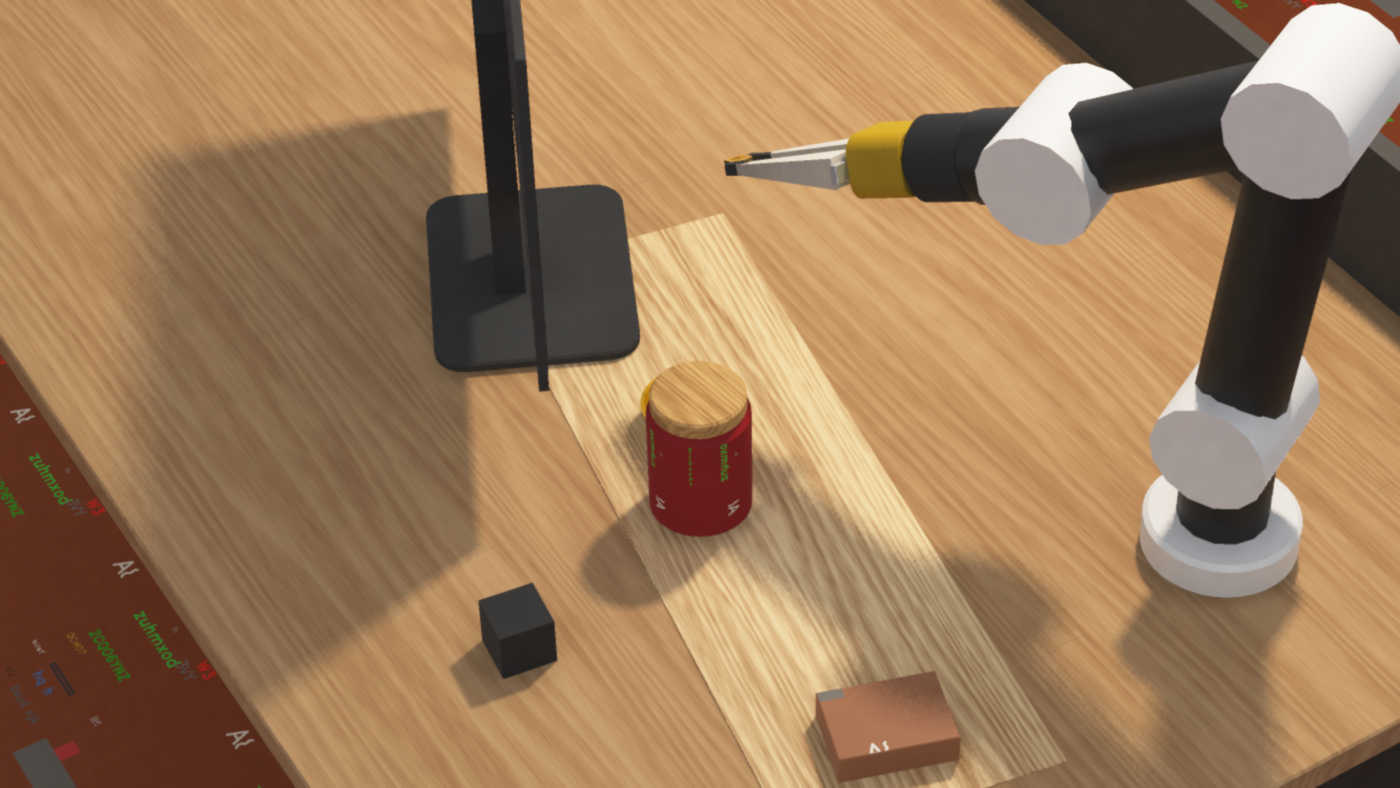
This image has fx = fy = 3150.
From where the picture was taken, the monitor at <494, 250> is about 8.5 feet away.
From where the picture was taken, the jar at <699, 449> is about 7.8 feet away.
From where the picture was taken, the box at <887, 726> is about 7.4 feet away.
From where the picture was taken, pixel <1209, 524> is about 7.8 feet away.
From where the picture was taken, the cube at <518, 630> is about 7.6 feet away.
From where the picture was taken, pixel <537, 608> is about 7.6 feet away.
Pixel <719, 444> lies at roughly 7.8 feet from the camera.
